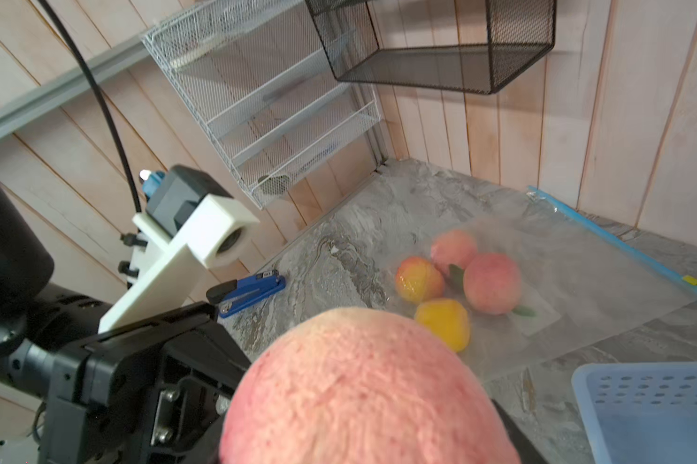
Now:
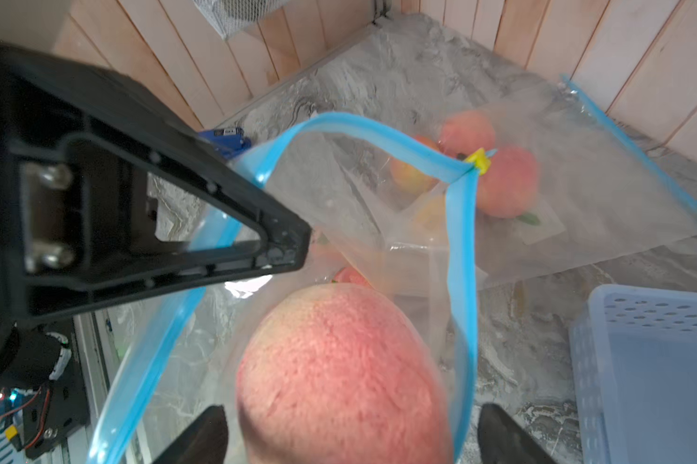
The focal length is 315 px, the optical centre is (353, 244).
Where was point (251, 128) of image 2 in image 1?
[285, 267]
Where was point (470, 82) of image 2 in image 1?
[456, 203]
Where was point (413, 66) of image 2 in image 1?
[409, 198]
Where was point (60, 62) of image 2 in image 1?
moved
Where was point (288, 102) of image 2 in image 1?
[313, 242]
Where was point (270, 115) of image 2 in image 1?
[299, 254]
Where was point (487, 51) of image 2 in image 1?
[467, 177]
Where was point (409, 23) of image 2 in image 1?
[402, 167]
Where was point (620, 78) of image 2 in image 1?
[575, 182]
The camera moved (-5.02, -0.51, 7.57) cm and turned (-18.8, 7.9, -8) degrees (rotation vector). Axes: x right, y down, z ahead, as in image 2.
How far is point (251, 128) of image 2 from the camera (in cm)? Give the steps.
Match in image 1: (285, 267)
Lens distortion: small, but non-square pixels can throw off triangulation
Estimated depth ≈ 56.4 cm
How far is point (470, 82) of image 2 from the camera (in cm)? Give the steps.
Match in image 1: (456, 203)
Lens distortion: small, but non-square pixels can throw off triangulation
Estimated depth ≈ 51.5 cm
